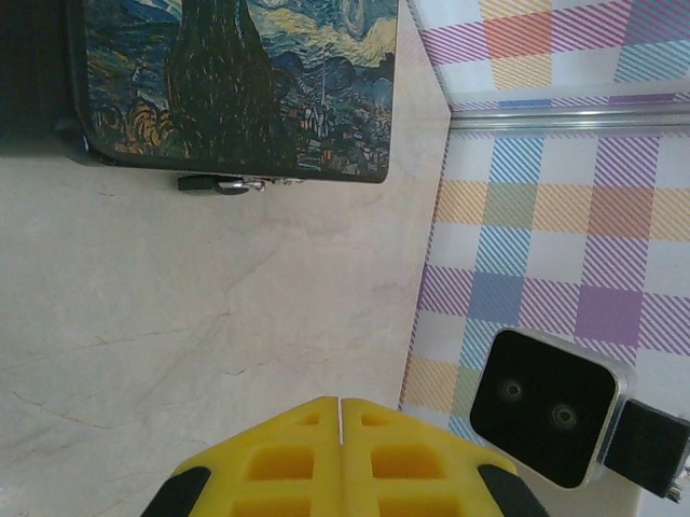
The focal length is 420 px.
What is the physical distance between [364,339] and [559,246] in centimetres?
41.5

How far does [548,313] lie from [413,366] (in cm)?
25.5

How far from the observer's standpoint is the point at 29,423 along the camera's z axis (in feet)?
0.656

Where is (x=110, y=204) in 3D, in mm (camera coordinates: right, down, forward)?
(-121, -30, 222)

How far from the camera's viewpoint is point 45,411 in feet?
0.675

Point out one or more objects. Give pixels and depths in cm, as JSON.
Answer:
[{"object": "padlock", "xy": [221, 185], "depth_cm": 24.1}, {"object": "desk", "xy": [216, 323], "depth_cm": 30.5}]

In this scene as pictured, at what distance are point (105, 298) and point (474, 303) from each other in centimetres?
66.8

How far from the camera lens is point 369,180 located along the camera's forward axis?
0.984 feet

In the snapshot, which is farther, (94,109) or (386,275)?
(386,275)

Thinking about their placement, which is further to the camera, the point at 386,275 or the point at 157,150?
the point at 386,275

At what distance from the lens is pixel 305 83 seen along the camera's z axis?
21.7 cm

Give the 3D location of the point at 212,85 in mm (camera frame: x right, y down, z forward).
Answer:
(-49, -68, 163)

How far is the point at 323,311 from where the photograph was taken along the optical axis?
447mm

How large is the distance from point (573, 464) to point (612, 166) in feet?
2.451

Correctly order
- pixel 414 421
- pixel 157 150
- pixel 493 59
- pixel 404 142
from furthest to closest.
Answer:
pixel 493 59 > pixel 404 142 > pixel 157 150 > pixel 414 421

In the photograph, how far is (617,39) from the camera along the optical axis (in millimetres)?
572

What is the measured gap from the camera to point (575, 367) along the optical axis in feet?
0.450

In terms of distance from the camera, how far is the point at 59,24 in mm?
116
